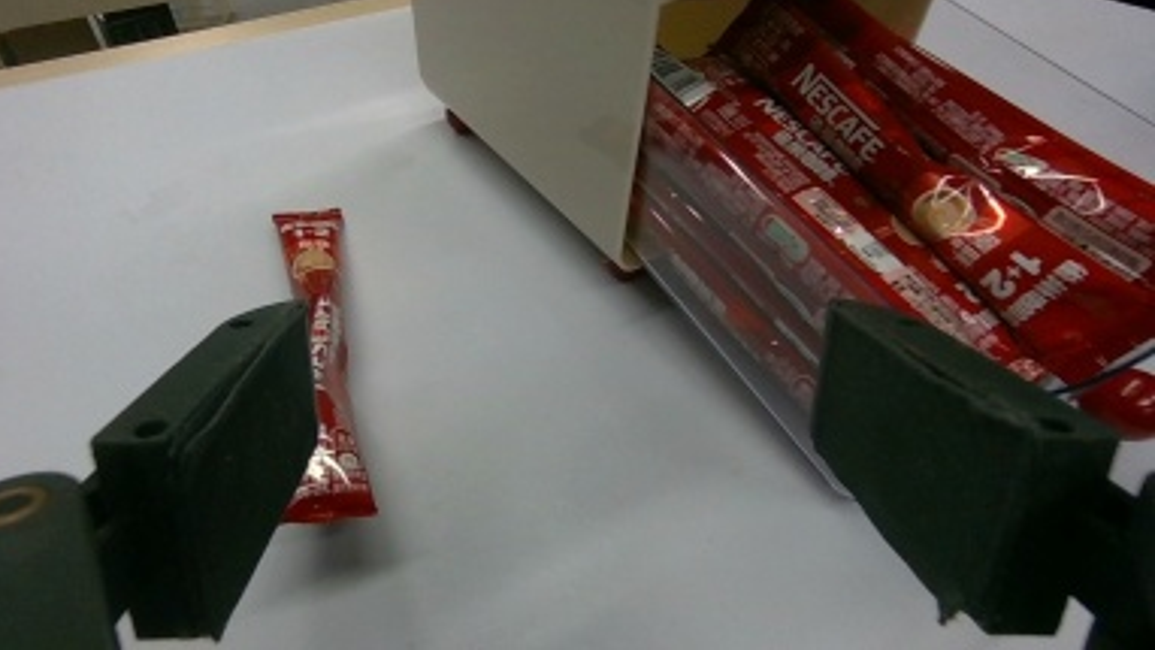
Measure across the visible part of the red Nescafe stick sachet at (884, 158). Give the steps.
Actual size: about 14.8 cm
Opposite edges: (726, 31), (1127, 353)
Size in pixels = sqrt((1127 - 726)^2 + (353 - 31)^2) = 514 px
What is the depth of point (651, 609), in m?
0.153
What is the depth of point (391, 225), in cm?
26.2
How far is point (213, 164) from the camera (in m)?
0.295
